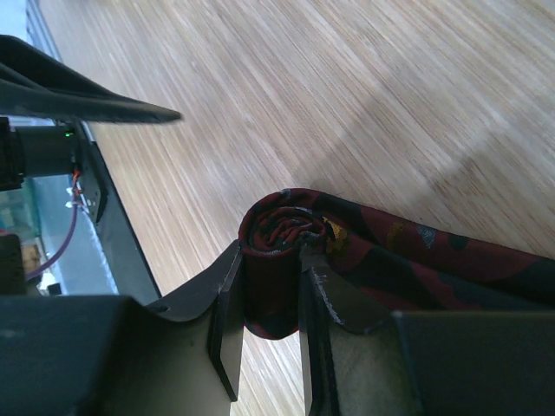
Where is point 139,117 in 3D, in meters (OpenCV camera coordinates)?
(-0.043, -0.028, 0.105)

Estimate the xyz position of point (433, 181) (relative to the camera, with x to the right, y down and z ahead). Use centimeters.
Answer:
(5.4, -0.9, 11.8)

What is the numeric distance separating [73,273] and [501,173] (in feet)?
2.253

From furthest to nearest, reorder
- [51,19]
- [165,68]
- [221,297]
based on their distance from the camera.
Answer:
[51,19], [165,68], [221,297]

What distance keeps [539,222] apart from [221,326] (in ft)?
0.308

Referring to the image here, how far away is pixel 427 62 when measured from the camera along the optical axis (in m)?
0.113

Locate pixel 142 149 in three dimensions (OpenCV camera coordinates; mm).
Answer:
(-122, -52, 302)

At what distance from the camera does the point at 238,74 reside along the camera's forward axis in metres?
0.186

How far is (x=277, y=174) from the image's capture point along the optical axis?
0.580ft

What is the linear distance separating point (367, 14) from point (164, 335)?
0.426ft

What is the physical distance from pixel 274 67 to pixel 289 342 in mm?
148

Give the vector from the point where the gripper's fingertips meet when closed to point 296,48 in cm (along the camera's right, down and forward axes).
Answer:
(1.1, -9.0, 0.4)

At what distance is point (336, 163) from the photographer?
0.484ft

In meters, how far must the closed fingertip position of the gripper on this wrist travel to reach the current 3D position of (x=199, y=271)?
0.129

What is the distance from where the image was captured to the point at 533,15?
9.1 centimetres

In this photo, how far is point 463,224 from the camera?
0.113 metres

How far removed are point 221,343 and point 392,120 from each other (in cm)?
9.7

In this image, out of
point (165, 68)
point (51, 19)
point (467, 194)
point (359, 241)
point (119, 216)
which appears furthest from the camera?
point (51, 19)

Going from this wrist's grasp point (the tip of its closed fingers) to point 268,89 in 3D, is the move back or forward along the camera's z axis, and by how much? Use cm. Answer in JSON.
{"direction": "forward", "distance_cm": 2.2}

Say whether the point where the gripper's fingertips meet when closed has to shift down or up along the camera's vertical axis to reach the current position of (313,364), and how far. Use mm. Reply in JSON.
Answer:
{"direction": "down", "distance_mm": 24}

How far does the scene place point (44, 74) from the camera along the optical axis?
0.111 metres

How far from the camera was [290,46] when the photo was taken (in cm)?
15.6

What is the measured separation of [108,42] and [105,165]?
0.135 metres

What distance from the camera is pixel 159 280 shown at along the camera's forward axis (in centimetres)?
32.6

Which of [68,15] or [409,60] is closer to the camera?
[409,60]

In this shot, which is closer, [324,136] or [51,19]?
[324,136]
